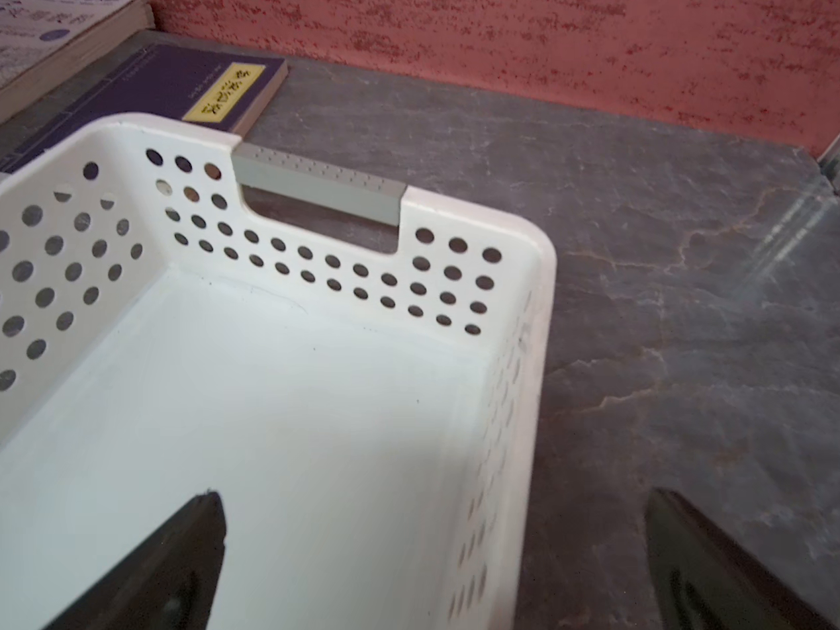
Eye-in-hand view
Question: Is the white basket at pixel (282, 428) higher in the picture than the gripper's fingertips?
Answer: yes

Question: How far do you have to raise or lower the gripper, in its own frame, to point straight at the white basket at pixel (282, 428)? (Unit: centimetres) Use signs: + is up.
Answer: -6.2

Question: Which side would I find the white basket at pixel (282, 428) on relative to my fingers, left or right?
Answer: left

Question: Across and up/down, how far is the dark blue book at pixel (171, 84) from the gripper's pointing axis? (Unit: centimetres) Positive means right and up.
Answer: (-21.3, 5.0)

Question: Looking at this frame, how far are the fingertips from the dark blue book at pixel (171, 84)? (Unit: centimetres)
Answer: 39.1

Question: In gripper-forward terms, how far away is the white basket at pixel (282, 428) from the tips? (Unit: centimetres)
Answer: 8.6

